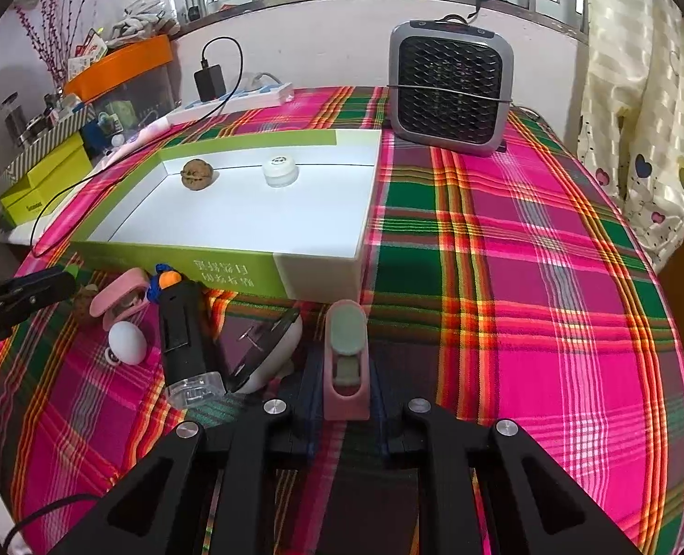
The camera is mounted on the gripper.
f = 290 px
From this vantage point, how far off is point x=449, y=162?
(a) 25.4 inches
(b) 9.2 inches
(c) 15.3 inches
(d) 42.3 inches
b
What's the distance to point x=481, y=340 from the camera position?
(a) 5.0 inches
(b) 7.6 inches
(c) 3.3 inches
(d) 11.5 inches
a
Note to self: check how much farther point x=565, y=114 is from the camera than point x=575, y=380.
(a) 25.0 inches
(b) 11.8 inches
(c) 5.5 inches
b
Not the pixel distance, the real one: how far is point x=565, y=114 from point x=449, y=162?
(a) 19.3 inches
(b) 11.2 inches
a
Is point x=178, y=395 at less than 9 inches from the camera?
(a) No
(b) Yes
b
Pick the farther one: point x=342, y=107 or point x=468, y=341.
(a) point x=468, y=341
(b) point x=342, y=107
b
